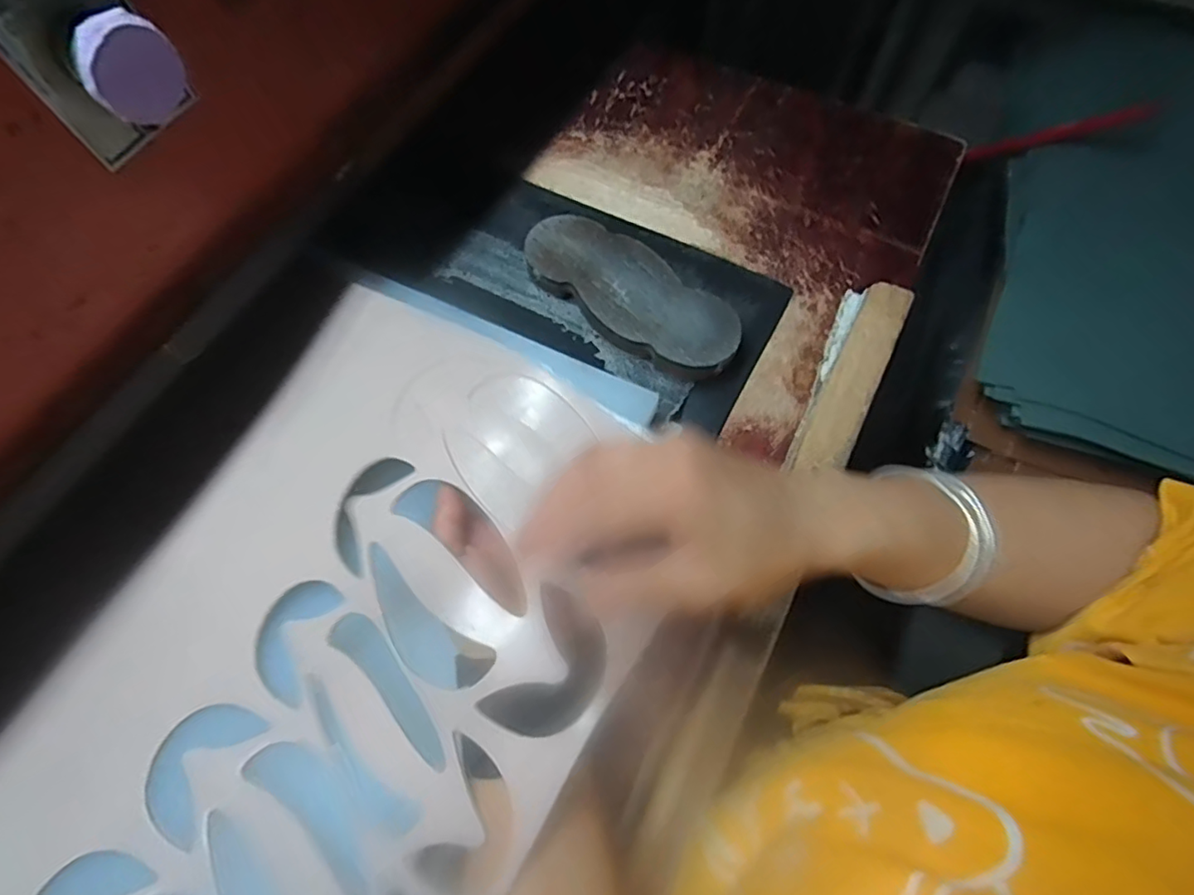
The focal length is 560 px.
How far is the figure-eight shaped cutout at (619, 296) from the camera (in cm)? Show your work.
Opposite edges: (532, 227), (728, 363)
Physical span ≈ 19.2 cm
Apparent span = √((728 - 532)² + (363 - 227)²) = 239 px
Distance from the camera = focal length · physical span / apparent span = 560 · 19.2 / 239 = 45.0 cm
